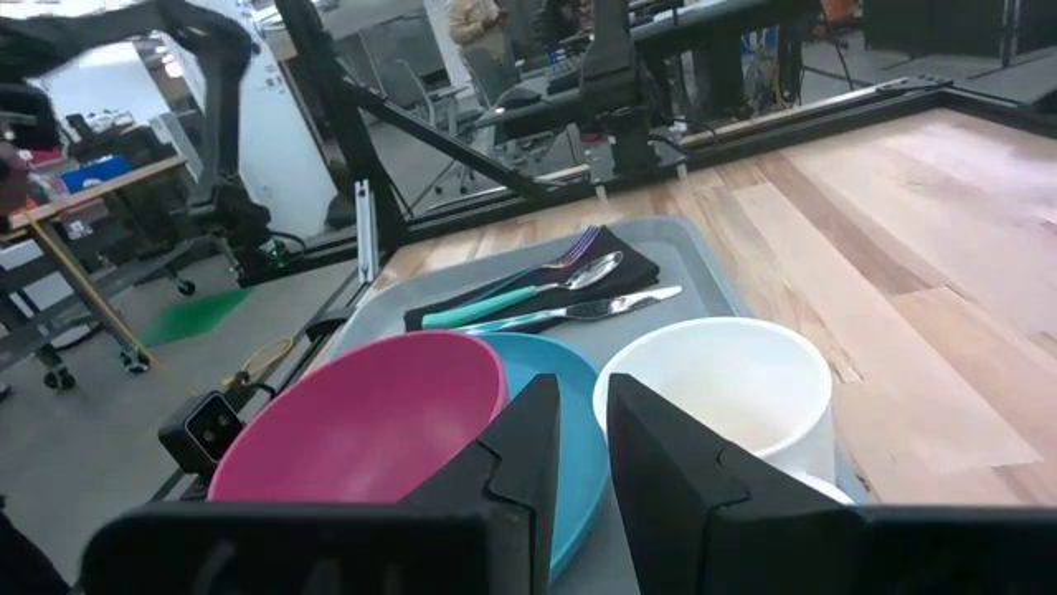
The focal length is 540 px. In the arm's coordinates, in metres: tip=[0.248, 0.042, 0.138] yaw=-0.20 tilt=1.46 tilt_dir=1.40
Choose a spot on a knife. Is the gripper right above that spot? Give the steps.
Knife: at (592, 311)
Going straight down, the gripper lands: below the picture
Offset right in the picture: about 0.003 m
Offset up in the picture: about 0.315 m
Picture right, in the arm's axes = (cos(yaw), sin(yaw)) = (cos(-0.20), sin(-0.20)) = (0.980, -0.199)
Picture up, in the arm's axes = (-sin(yaw), cos(yaw)) = (0.199, 0.980)
Move = offset right * picture right + offset up * picture up = 0.003 * (0.980, -0.199) + 0.315 * (0.199, 0.980) = (0.066, 0.308) m
Goal = tip + move = (0.248, 0.042) + (0.066, 0.308) = (0.314, 0.350) m
Length of the move = sqrt(0.066^2 + 0.308^2) = 0.315 m
Lined up (within 0.02 m)? 0.315 >= 0.02, so no
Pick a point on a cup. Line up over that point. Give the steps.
Cup: at (735, 369)
Going straight down, the gripper lands: below the picture
Offset right in the picture: about 0.061 m
Offset up in the picture: about 0.108 m
Picture right, in the arm's axes = (cos(yaw), sin(yaw)) = (cos(-0.20), sin(-0.20)) = (0.980, -0.199)
Picture up, in the arm's axes = (-sin(yaw), cos(yaw)) = (0.199, 0.980)
Move = offset right * picture right + offset up * picture up = 0.061 * (0.980, -0.199) + 0.108 * (0.199, 0.980) = (0.081, 0.094) m
Goal = tip + move = (0.248, 0.042) + (0.081, 0.094) = (0.329, 0.136) m
Length of the move = sqrt(0.081^2 + 0.094^2) = 0.124 m
Lined up already (within 0.02 m)? 0.124 >= 0.02, so no
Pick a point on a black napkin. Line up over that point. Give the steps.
Black napkin: at (633, 278)
Going straight down, the gripper lands: below the picture
Offset right in the picture: about 0.044 m
Offset up in the picture: about 0.341 m
Picture right, in the arm's axes = (cos(yaw), sin(yaw)) = (cos(-0.20), sin(-0.20)) = (0.980, -0.199)
Picture up, in the arm's axes = (-sin(yaw), cos(yaw)) = (0.199, 0.980)
Move = offset right * picture right + offset up * picture up = 0.044 * (0.980, -0.199) + 0.341 * (0.199, 0.980) = (0.111, 0.325) m
Goal = tip + move = (0.248, 0.042) + (0.111, 0.325) = (0.359, 0.367) m
Length of the move = sqrt(0.111^2 + 0.325^2) = 0.343 m
Lined up already (within 0.02 m)? 0.343 >= 0.02, so no
